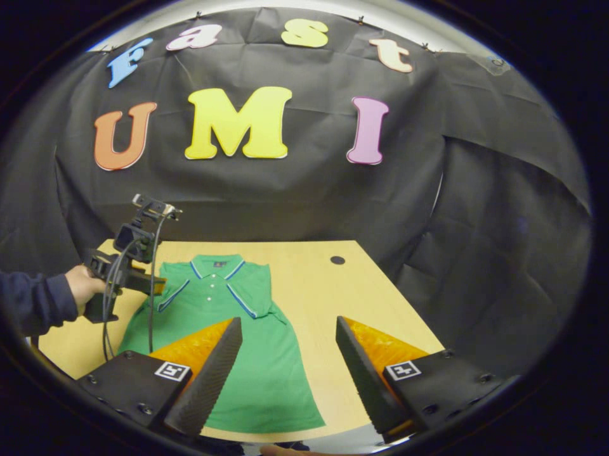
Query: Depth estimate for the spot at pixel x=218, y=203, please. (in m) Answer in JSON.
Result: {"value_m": 0.69}
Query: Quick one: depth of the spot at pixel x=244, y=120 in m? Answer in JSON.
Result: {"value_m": 0.58}
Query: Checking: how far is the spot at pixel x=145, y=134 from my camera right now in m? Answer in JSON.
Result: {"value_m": 0.50}
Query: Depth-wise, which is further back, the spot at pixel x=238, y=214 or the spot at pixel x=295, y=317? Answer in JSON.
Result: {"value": "spot at pixel x=238, y=214"}
